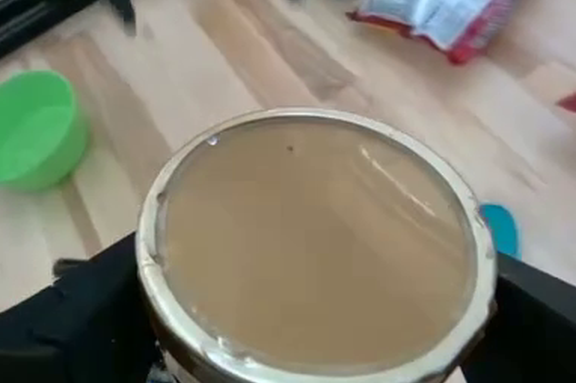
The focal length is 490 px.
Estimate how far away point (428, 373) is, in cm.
6.6
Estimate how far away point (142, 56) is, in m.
0.51
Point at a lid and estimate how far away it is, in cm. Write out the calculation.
Location: (311, 246)
Endpoints: (139, 243), (493, 262)
Size in the image = √((493 - 139)² + (262 - 243)²) = 355 px
True size ≈ 5.7 cm
Distance = focal length · true size / size in the image = 490 · 5.7 / 355 = 7.9 cm
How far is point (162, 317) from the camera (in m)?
0.07
